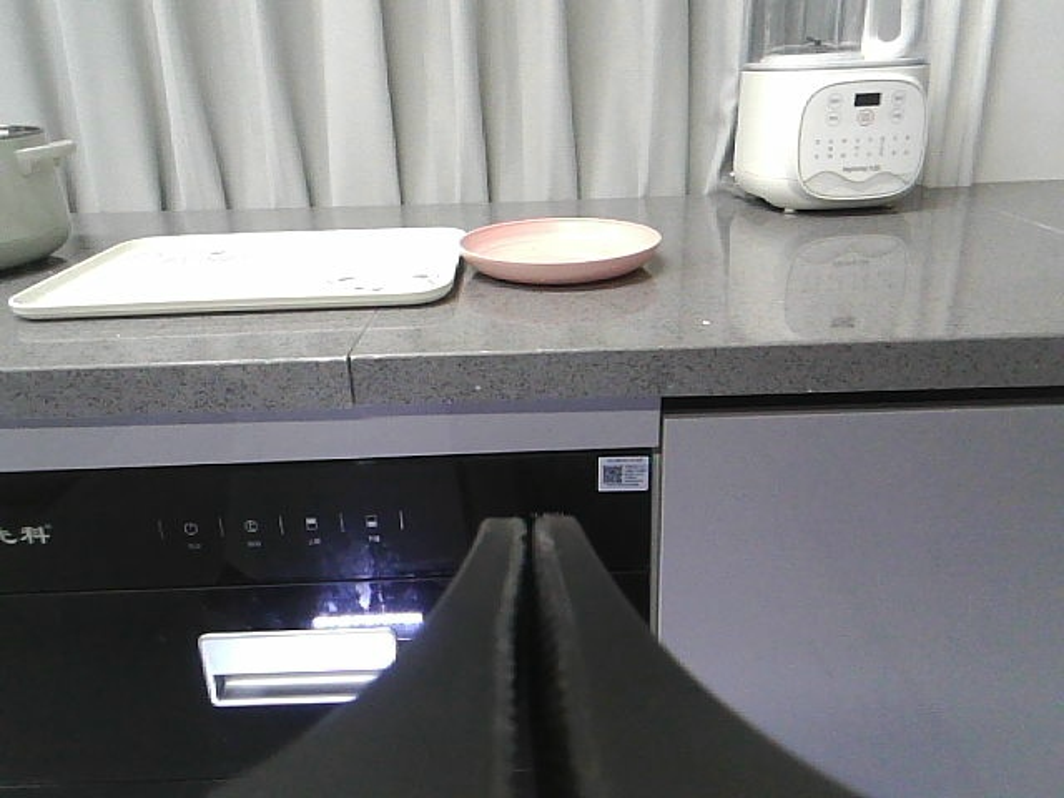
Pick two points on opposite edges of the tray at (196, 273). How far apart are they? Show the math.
Real span ≈ 37.3 cm
Edge pixels: (44, 280), (456, 263)
Apparent span = sqrt((456 - 44)^2 + (280 - 263)^2) = 412 px
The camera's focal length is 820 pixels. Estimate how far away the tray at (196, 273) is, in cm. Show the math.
Distance from the camera = focal length * real span / apparent span = 820 * 37.3 / 412 = 74.2 cm
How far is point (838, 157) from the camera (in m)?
0.952
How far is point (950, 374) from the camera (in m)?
0.589
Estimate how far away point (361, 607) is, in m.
0.683
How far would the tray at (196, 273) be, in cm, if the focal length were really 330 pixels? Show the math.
Distance from the camera = focal length * real span / apparent span = 330 * 37.3 / 412 = 29.9 cm
